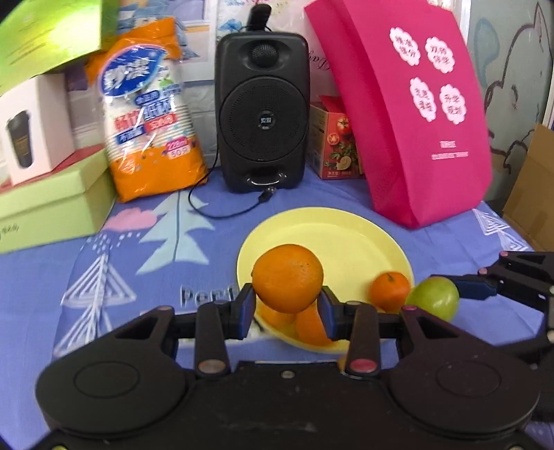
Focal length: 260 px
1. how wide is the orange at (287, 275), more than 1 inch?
yes
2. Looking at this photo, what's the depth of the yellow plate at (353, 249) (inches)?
The distance from the camera to the yellow plate at (353, 249) is 11.9 inches.
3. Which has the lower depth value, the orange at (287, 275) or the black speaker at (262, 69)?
Of the orange at (287, 275) and the black speaker at (262, 69), the camera is closer to the orange.
